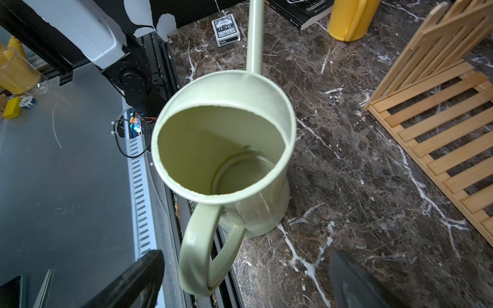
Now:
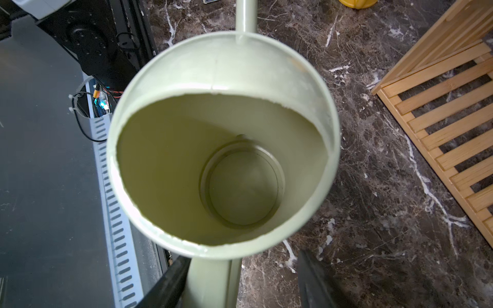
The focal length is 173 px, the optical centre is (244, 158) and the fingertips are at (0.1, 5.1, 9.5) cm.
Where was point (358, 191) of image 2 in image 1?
[355, 196]
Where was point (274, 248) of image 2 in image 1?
[278, 248]
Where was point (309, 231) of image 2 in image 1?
[310, 233]
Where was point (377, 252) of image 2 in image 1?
[376, 253]
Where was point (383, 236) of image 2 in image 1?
[382, 237]
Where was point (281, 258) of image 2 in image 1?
[285, 257]
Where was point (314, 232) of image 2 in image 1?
[315, 233]
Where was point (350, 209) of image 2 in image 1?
[349, 213]
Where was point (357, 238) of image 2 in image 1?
[356, 239]
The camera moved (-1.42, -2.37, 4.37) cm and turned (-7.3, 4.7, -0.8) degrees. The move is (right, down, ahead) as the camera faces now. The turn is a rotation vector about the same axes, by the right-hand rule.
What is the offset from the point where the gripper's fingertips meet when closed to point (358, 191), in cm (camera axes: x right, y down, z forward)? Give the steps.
Match in image 1: (355, 196)
Lens distortion: small
Corrected for the turn = (355, 196) rotated by (7.3, -4.7, 0.8) degrees = (334, 174)
Parallax in x = 334 - 358 = -24 px
Pixels from centre = 334 - 244 = 90 px
Depth = (focal length * move right - pixels from centre * move ahead) / parallax = (173 * (-1.42) - 90 * 4.37) / (-24) = (-245.66 - 393.3) / (-24) = -638.96 / (-24) = 26.6 cm
Right of the camera ≈ 17.6 cm
Down from the camera ≈ 4.7 cm
Offset = (right, down, depth) - fingertips = (17.6, 4.7, 26.6) - (0.1, 5.1, 9.5) = (17.5, -0.4, 17.1) cm
Between the fingers? no
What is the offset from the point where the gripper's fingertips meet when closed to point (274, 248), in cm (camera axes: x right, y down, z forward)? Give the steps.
Match in image 1: (278, 248)
Lens distortion: small
Corrected for the turn = (278, 248) rotated by (7.3, -4.7, 0.8) degrees = (261, 221)
Parallax in y = 221 - 248 = -27 px
Pixels from centre = 221 - 158 = 63 px
Depth = (focal length * move down - pixels from centre * move ahead) / parallax = (173 * (-2.37) - 63 * 4.37) / (-27) = (-410.01 - 275.31) / (-27) = -685.32 / (-27) = 25.4 cm
Right of the camera ≈ 4.4 cm
Down from the camera ≈ 12.4 cm
Offset = (right, down, depth) - fingertips = (4.4, 12.4, 25.4) - (0.1, 5.1, 9.5) = (4.3, 7.3, 15.9) cm
Between the fingers? no
